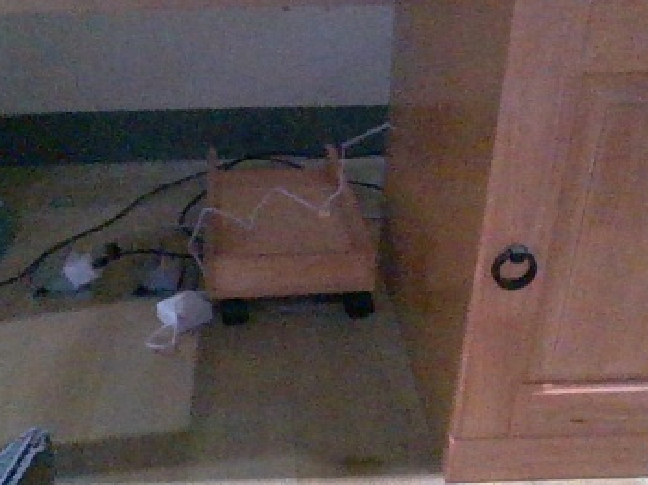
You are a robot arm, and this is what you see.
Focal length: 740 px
measured depth of the trolley near (x=287, y=236) - 120.6 cm
the spot at (x=183, y=382) depth (from camera) - 97.3 cm
lens-to-spot at (x=556, y=299) distance - 72.5 cm
camera depth of the spot at (x=96, y=321) - 110.3 cm
